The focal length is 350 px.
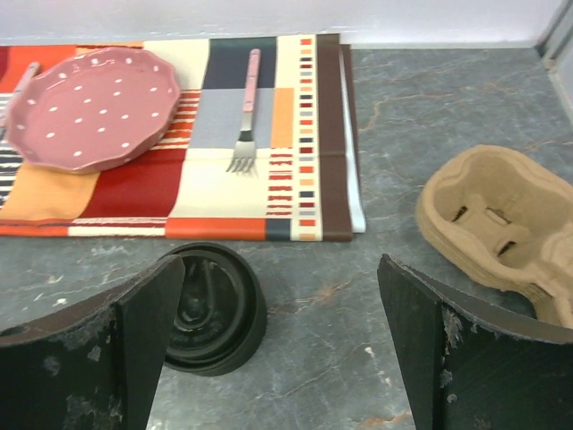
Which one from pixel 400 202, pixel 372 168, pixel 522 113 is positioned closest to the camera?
pixel 400 202

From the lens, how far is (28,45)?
1.619ft

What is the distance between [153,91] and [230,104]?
0.097 meters

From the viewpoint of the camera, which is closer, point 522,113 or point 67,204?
point 67,204

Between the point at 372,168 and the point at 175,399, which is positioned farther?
the point at 372,168

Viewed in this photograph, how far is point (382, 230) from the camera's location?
1.066 ft

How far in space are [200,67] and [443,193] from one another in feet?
1.126

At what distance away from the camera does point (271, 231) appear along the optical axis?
31.5 centimetres

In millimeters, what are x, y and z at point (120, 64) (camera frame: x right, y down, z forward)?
(-213, -197, 450)

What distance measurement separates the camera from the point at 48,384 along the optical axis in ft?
0.215

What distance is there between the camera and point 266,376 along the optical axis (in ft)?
0.879

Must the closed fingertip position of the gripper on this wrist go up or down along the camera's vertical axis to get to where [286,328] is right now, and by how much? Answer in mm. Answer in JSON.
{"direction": "down", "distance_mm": 71}

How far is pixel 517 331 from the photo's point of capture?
0.234ft

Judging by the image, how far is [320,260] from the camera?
12.35 inches

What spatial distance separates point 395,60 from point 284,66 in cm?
14.2

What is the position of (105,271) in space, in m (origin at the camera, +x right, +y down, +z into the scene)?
(-0.165, 0.051, 0.319)

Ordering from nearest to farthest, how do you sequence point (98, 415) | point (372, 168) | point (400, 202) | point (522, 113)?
point (98, 415), point (400, 202), point (372, 168), point (522, 113)

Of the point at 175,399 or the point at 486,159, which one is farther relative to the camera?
the point at 486,159

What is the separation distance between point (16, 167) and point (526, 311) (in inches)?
20.49

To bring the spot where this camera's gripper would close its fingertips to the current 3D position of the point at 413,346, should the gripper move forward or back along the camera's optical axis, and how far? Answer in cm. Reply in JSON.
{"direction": "back", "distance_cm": 3.7}

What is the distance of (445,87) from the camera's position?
0.416 metres

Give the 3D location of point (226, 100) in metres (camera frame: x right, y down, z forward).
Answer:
(-0.070, -0.138, 0.420)

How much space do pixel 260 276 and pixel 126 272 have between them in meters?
0.123

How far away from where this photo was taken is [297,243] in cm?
32.3

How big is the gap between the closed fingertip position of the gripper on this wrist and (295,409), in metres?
0.162

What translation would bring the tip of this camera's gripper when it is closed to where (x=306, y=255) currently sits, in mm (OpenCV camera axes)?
(22, 15, 168)

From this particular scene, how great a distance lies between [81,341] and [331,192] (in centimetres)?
28.9
